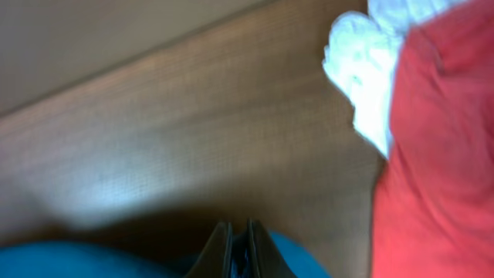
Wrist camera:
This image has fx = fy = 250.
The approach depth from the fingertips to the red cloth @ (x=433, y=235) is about 5 inches.
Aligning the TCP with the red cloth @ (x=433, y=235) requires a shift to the right.
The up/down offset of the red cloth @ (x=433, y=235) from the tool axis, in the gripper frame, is 5 inches down.
